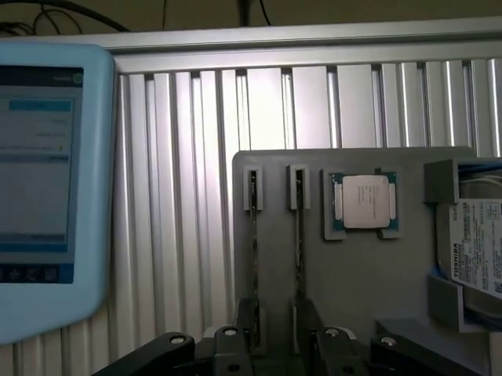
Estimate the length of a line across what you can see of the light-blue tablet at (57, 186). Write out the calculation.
Real size: about 21.3 cm
Opposite edges: (57, 44), (57, 327)
Apparent size = 327 - 44 = 283 px
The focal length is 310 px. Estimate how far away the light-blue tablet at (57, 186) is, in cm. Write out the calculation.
Distance = focal length * real size / apparent size = 310 * 21.3 / 283 = 23.3 cm
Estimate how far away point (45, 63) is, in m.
0.23
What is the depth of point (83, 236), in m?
0.23
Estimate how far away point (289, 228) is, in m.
0.26
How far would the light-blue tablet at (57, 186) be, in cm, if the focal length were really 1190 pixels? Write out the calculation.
Distance = focal length * real size / apparent size = 1190 * 21.3 / 283 = 89.6 cm
